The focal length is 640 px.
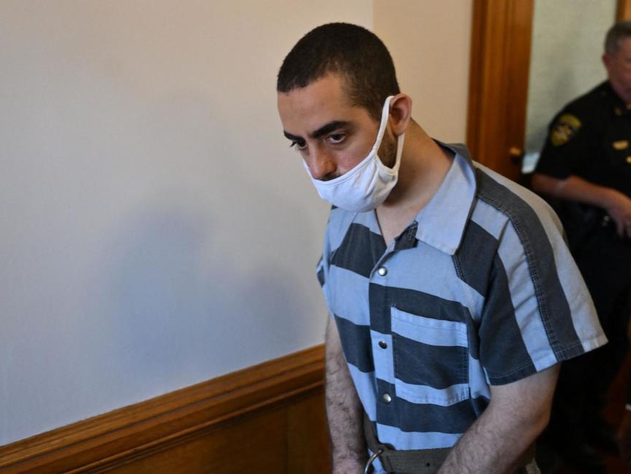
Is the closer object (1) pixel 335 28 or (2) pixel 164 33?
(1) pixel 335 28

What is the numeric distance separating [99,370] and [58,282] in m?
0.24

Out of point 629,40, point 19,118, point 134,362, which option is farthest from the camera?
point 629,40

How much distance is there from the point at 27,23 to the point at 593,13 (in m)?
2.37

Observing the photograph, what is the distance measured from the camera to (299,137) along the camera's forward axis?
1.10m

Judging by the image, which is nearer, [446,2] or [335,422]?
[335,422]

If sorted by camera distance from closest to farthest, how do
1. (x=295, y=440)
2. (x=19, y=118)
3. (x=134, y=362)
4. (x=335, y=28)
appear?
(x=335, y=28) < (x=19, y=118) < (x=134, y=362) < (x=295, y=440)

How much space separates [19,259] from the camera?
135 centimetres

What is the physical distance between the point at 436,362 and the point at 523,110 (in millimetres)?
1666

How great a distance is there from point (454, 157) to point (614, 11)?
218cm

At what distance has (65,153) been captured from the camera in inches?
54.0

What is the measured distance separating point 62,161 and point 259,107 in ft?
1.69

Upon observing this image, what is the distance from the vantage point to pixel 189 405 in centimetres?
164

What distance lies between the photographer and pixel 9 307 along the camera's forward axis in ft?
4.45

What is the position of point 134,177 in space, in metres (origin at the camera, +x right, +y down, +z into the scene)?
(-0.41, -0.14, 1.47)

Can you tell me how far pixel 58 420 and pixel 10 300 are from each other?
1.02ft

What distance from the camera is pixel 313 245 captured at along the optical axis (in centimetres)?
185

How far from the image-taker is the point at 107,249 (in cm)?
146

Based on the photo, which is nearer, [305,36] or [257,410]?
[305,36]

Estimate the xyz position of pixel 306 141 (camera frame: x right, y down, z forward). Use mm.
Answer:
(-15, -164, 1100)

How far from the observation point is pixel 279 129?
66.9 inches

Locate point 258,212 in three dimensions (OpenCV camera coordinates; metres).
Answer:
(-0.15, -0.06, 1.71)

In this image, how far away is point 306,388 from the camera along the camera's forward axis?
1865mm
